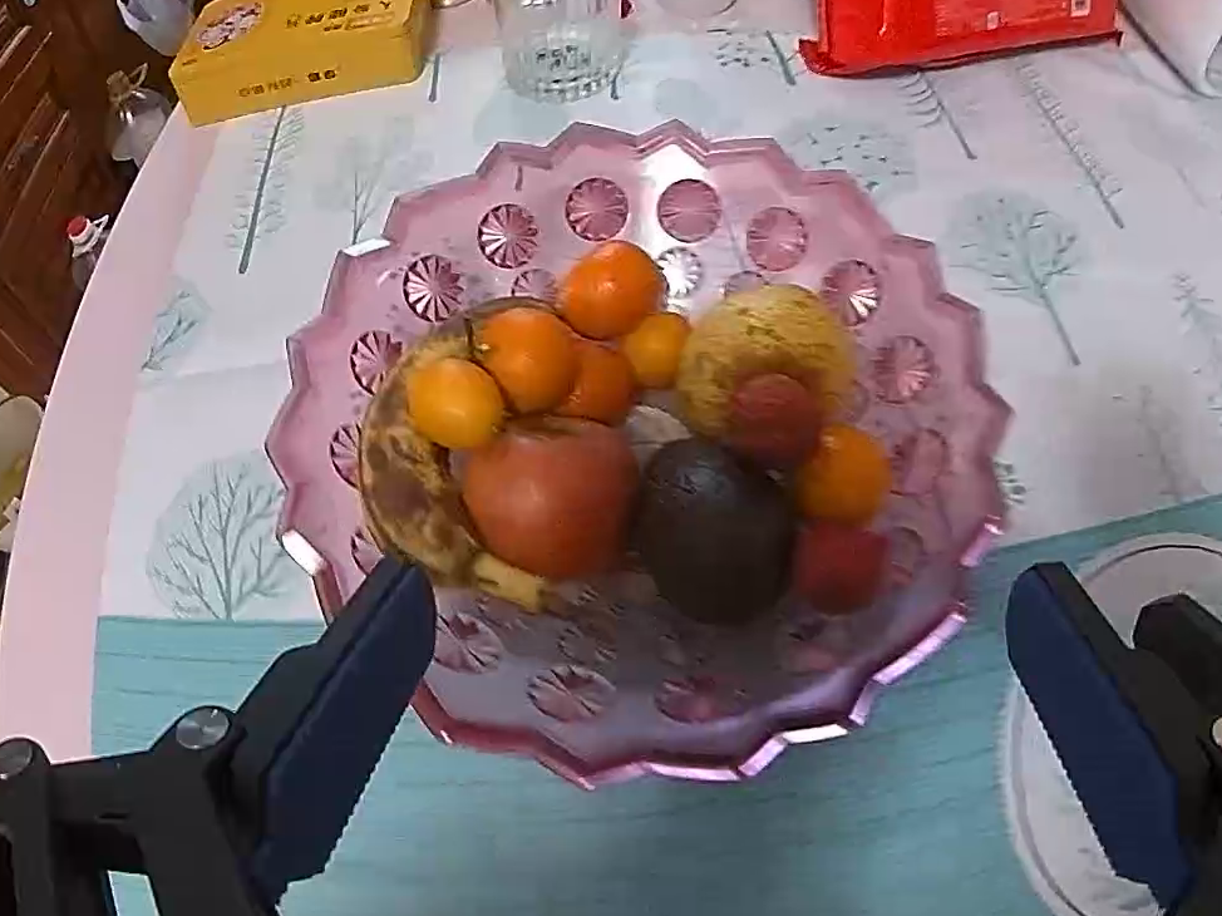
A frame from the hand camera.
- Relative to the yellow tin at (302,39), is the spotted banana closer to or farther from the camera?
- Closer.
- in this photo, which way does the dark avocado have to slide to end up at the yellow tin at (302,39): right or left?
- Left.
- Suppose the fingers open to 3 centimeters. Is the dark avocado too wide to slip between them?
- Yes.
